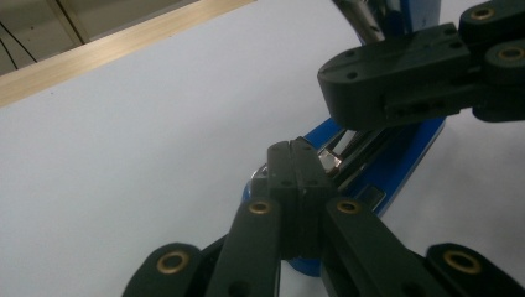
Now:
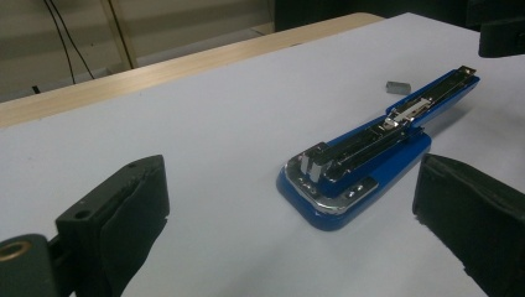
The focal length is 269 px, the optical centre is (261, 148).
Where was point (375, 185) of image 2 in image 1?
[383, 195]
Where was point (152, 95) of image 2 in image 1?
[70, 94]
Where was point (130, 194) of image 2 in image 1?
on the gripper
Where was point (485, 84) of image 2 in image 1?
hidden
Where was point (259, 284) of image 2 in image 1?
out of view
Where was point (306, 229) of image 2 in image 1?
[289, 279]
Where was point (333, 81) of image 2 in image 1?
[308, 43]
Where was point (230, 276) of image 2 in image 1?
out of view
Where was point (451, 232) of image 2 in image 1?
on the gripper
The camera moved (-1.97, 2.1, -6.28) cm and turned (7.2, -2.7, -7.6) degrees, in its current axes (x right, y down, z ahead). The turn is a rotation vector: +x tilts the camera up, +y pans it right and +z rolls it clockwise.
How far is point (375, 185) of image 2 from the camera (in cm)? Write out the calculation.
Same point in image 1: (383, 195)
Lens distortion: small
Corrected for the turn = (383, 195) rotated by (-7.2, 2.7, 7.6) degrees = (393, 250)
Disparity in y = 250 - 185 = 65 px
Pixels from centre = 250 - 148 = 102 px
Depth = (focal length * move down - pixels from centre * move ahead) / disparity = (269 * 2.1 - 102 * (-6.28)) / 65 = (564.9 - (-640.56)) / 65 = 1205.46 / 65 = 18.5 cm
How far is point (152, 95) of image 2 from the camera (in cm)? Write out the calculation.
Same point in image 1: (70, 94)
Lens distortion: small
Corrected for the turn = (70, 94) rotated by (-7.2, 2.7, 7.6) degrees = (98, 107)
Disparity in x = 98 - 152 = -54 px
Pixels from centre = 98 - 261 = -163 px
Depth = (focal length * move right - pixels from centre * move ahead) / disparity = (269 * (-1.97) - (-163) * (-6.28)) / (-54) = (-529.93 - 1023.64) / (-54) = -1553.57 / (-54) = 28.8 cm
